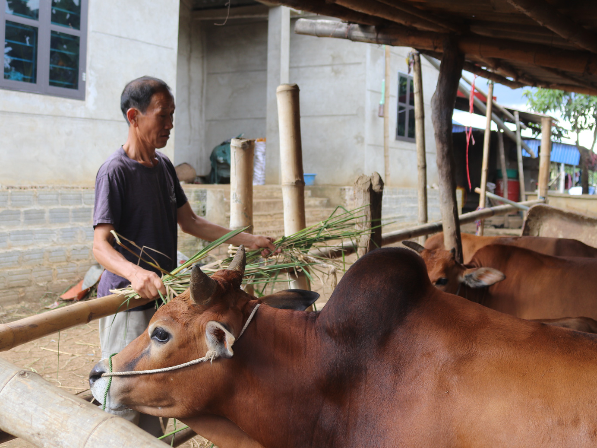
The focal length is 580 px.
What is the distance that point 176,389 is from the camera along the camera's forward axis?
210cm

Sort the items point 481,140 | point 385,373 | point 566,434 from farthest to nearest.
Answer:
1. point 481,140
2. point 385,373
3. point 566,434

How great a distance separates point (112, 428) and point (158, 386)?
0.57m

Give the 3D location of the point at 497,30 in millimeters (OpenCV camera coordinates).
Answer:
(1622, -1577, 4613)

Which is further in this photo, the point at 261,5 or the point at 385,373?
the point at 261,5

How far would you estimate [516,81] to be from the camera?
6.41 m

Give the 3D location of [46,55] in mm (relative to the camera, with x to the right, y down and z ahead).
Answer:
(-3137, -2101, 7489)

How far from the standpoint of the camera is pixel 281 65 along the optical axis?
10.6 metres

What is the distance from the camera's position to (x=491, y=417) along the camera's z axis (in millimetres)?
1659

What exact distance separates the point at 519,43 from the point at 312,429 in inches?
142

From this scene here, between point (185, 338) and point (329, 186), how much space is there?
32.7 feet

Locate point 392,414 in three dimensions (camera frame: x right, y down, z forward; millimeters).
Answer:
(298, 604, 1833)

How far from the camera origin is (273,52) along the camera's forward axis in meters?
10.7

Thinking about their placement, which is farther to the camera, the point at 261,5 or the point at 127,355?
the point at 261,5

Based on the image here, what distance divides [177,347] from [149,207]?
111 cm

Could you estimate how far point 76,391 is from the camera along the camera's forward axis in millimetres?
4522

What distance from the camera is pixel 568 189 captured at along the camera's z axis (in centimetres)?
2149

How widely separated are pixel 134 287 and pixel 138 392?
0.50m

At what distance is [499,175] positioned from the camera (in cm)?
1631

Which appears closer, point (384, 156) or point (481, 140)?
point (384, 156)

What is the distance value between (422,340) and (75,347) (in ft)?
16.2

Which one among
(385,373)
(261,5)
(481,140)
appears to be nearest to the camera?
(385,373)

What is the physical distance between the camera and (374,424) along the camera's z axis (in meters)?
1.87
